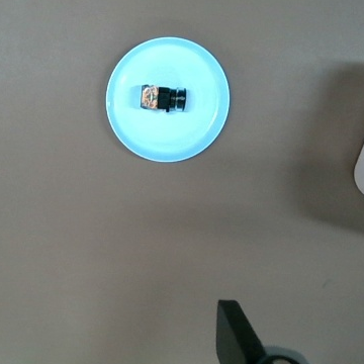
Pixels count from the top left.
> Quick one: is the light blue plate at (168,136) under 0.09 m wide? Write 1 for yes and 0 for no.
0
> depth from camera for the light blue plate at (168,136)
0.613 m
